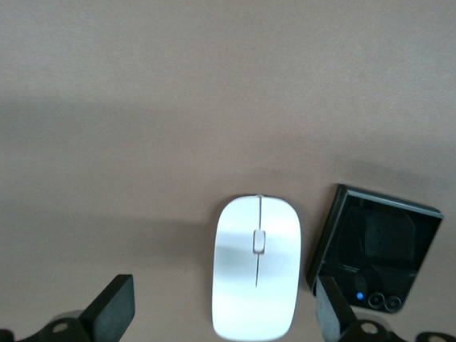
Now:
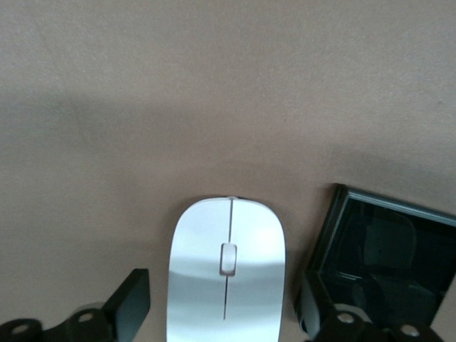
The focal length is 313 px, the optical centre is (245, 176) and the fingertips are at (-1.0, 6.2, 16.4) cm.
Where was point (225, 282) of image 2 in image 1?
[256, 258]
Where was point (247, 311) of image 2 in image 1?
[273, 280]
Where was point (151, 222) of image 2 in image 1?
[199, 214]
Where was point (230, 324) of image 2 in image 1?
[260, 290]
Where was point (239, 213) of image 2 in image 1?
[266, 207]
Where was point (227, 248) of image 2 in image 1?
[258, 234]
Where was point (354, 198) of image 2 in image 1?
[352, 195]
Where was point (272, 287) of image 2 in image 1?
[292, 262]
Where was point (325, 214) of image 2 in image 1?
[329, 207]
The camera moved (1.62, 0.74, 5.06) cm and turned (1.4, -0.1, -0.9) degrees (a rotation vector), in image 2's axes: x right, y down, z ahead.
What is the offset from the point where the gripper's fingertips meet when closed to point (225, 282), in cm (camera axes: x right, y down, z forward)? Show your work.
Match in image 1: (256, 258)
Lens distortion: small
Without the rotation = (256, 258) rotated by (-1.4, 0.1, 0.9) degrees = (255, 266)
Shift in x = 255 − 225 = 30 px
Pixels from centre = 255 − 245 = 10 px
Depth = (focal length × move right − pixels from centre × move ahead) ÷ shift = (313 × 1.62 − 10 × 5.06) ÷ 30 = (507.06 − 50.6) ÷ 30 = 456.46 ÷ 30 = 15.2 cm
Right of the camera = (x − centre x) × depth ÷ focal length = (225 − 245) × 15.2 ÷ 313 = -1.0 cm
Down from the camera = (y − centre y) × depth ÷ focal length = (282 − 176) × 15.2 ÷ 313 = 5.1 cm
From the fingertips = (right, down, depth) − fingertips = (-1.0, 5.1, 15.2) − (-1.0, 6.2, 16.4) = (0.0, -1.1, -1.2) cm
Is that point where the fingertips would close? maybe
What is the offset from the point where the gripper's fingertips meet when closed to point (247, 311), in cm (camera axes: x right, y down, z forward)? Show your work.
Match in image 1: (273, 280)
Lens distortion: small
Without the rotation = (273, 280) rotated by (-1.4, 0.1, 0.9) degrees = (272, 289)
Shift in x = 272 − 247 = 25 px
Pixels from centre = 272 − 245 = 27 px
Depth = (focal length × move right − pixels from centre × move ahead) ÷ shift = (313 × 1.62 − 27 × 5.06) ÷ 25 = (507.06 − 136.62) ÷ 25 = 370.44 ÷ 25 = 14.8 cm
Right of the camera = (x − centre x) × depth ÷ focal length = (247 − 245) × 14.8 ÷ 313 = 0.1 cm
Down from the camera = (y − centre y) × depth ÷ focal length = (311 − 176) × 14.8 ÷ 313 = 6.4 cm
From the fingertips = (right, down, depth) − fingertips = (0.1, 6.4, 14.8) − (-1.0, 6.2, 16.4) = (1.1, 0.2, -1.6) cm
Is that point where the fingertips would close? yes
